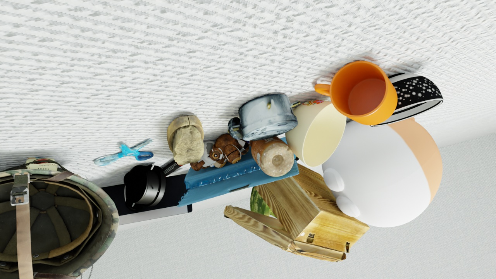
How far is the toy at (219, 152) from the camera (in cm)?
69.2
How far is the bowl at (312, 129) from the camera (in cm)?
61.8
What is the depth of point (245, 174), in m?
0.68
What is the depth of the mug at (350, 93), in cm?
52.4
